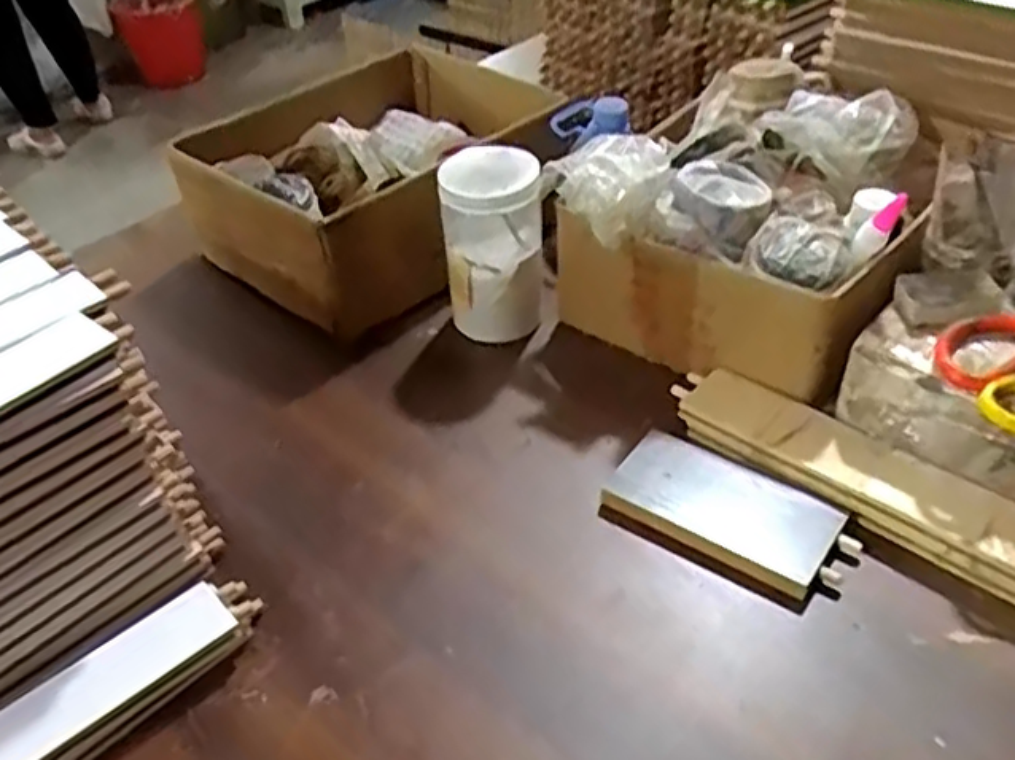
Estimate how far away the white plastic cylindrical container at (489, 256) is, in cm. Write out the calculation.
Edges: (488, 145), (491, 344)
Physical size ~ 17.2 cm
Apparent size = sqrt((491 - 488)**2 + (344 - 145)**2) = 199 px
Focal length ~ 900 px
Depth = focal length * physical size / apparent size = 900 * 17.2 / 199 = 77.8 cm
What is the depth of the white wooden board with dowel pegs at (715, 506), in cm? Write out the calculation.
Edges: (630, 452), (858, 560)
Physical size ~ 17.9 cm
Apparent size = sqrt((858 - 630)**2 + (560 - 452)**2) = 252 px
Depth = focal length * physical size / apparent size = 900 * 17.9 / 252 = 63.9 cm
